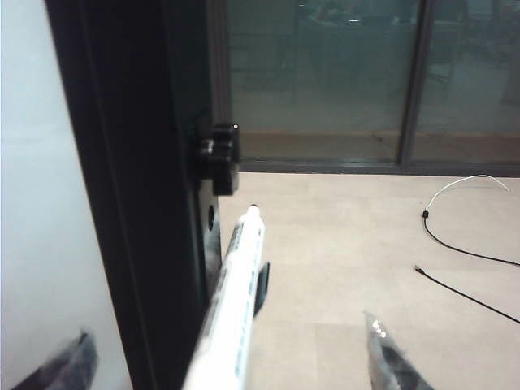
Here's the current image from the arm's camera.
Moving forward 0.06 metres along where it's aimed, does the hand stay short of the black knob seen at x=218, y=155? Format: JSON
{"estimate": false}
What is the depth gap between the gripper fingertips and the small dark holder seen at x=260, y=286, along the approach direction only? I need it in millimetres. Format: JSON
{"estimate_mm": 37}
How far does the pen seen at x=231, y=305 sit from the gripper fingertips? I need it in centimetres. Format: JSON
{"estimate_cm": 2.4}
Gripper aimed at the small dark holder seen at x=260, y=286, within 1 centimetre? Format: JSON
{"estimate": false}
